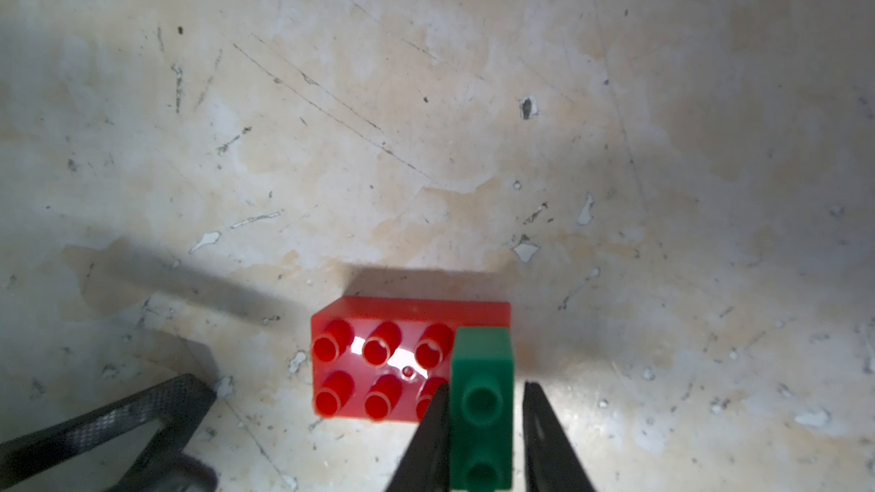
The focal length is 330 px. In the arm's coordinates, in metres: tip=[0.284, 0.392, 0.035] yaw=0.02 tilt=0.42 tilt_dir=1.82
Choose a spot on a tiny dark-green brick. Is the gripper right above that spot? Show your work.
Tiny dark-green brick: at (482, 387)
Going straight down, the gripper lands at: (481, 401)
Gap right in the picture ≈ 0.003 m
Gap up in the picture ≈ 0.016 m
Picture right, in the arm's axes = (cos(yaw), sin(yaw)) = (cos(0.02), sin(0.02)) = (1.000, 0.020)
Picture up, in the arm's axes = (-sin(yaw), cos(yaw)) = (-0.020, 1.000)
Move = gap right × picture right + gap up × picture up = 0.003 × (1.000, 0.020) + 0.016 × (-0.020, 1.000) = (0.003, 0.016) m
New position = tip + move = (0.284, 0.392) + (0.003, 0.016) = (0.287, 0.408) m
Length of the move = √(0.003² + 0.016²) = 0.016 m
Lined up (within 0.02 m)? 0.016 < 0.02, so yes
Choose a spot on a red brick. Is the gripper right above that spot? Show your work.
Red brick: at (382, 360)
Going straight down, the gripper lands at: (481, 401)
Gap right in the picture ≈ -0.029 m
Gap up in the picture ≈ 0.010 m
Picture right, in the arm's axes = (cos(yaw), sin(yaw)) = (cos(0.02), sin(0.02)) = (1.000, 0.020)
Picture up, in the arm's axes = (-sin(yaw), cos(yaw)) = (-0.020, 1.000)
Move = gap right × picture right + gap up × picture up = -0.029 × (1.000, 0.020) + 0.010 × (-0.020, 1.000) = (-0.029, 0.009) m
New position = tip + move = (0.284, 0.392) + (-0.029, 0.009) = (0.255, 0.401) m
Length of the move = √((-0.029)² + 0.009²) = 0.030 m
Lined up (within 0.02 m)? 0.030 ≥ 0.02, so no
